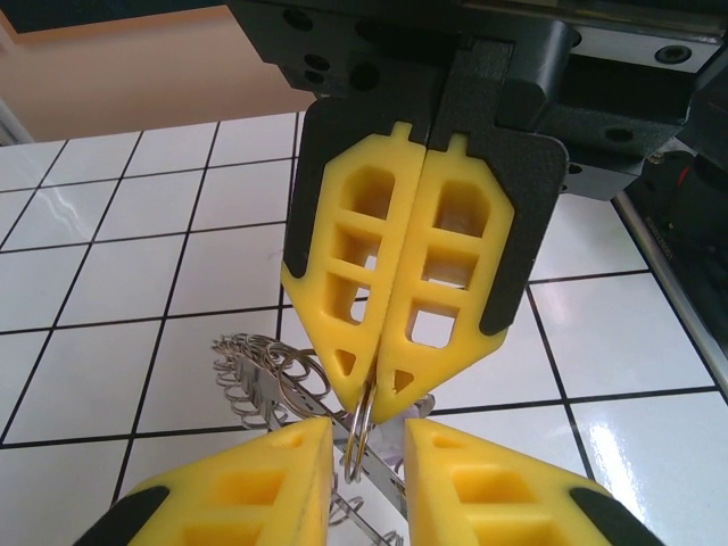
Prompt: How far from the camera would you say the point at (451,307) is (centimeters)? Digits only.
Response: 9.5

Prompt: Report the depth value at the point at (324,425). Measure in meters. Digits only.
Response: 0.086

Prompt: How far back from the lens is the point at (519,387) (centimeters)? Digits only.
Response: 30.8

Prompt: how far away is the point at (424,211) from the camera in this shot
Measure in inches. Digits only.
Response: 3.6

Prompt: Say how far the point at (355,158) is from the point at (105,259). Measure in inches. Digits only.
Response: 16.3

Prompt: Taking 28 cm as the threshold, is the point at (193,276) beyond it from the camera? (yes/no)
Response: Yes.

